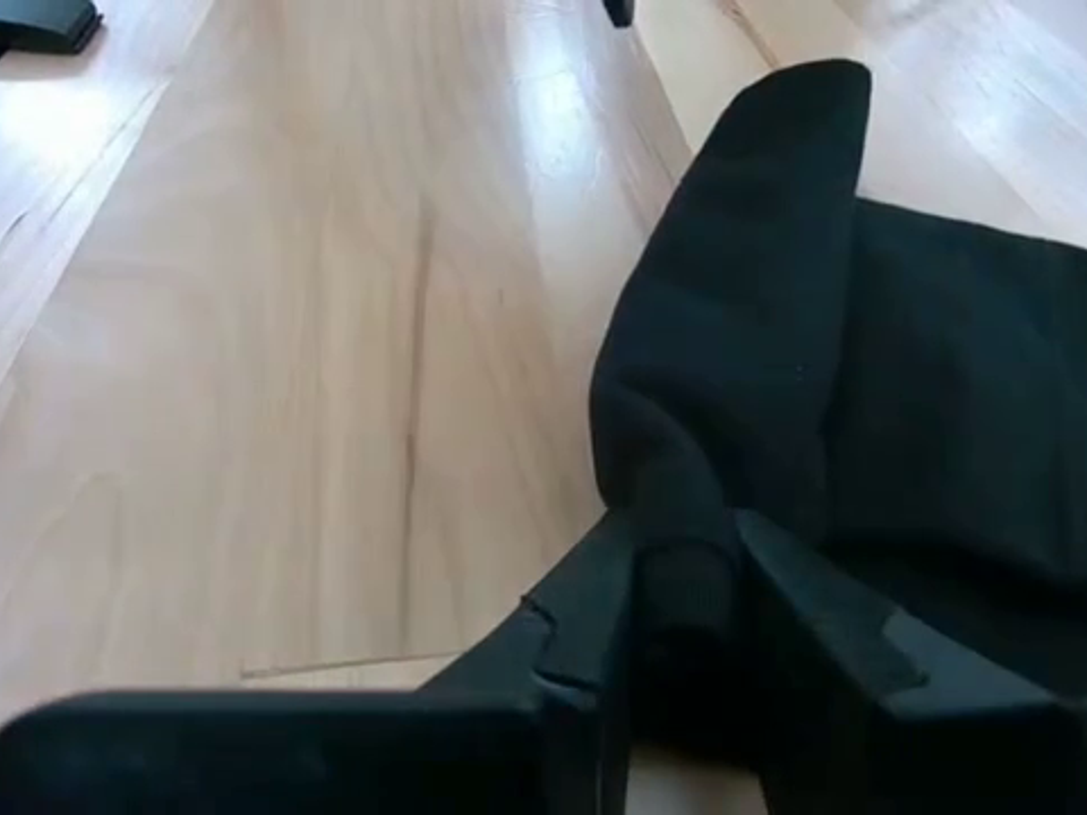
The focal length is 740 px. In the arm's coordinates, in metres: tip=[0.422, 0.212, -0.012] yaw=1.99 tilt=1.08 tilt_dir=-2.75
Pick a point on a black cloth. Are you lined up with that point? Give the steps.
Black cloth: at (680, 564)
Going straight down, the gripper lands at: (685, 536)
Error right in the picture ≈ -0.004 m
Error up in the picture ≈ -0.014 m
Picture right, in the arm's axes = (cos(yaw), sin(yaw)) = (cos(1.99), sin(1.99)) = (-0.407, 0.913)
Picture up, in the arm's axes = (-sin(yaw), cos(yaw)) = (-0.913, -0.407)
Move = error right · picture right + error up · picture up = -0.004 · (-0.407, 0.913) + (-0.014) · (-0.913, -0.407) = (0.014, 0.002) m
Goal = tip + move = (0.422, 0.212) + (0.014, 0.002) = (0.436, 0.214) m
Distance to move = √(0.014² + 0.002²) = 0.014 m
Lined up (within 0.02 m)? 0.014 < 0.02, so yes
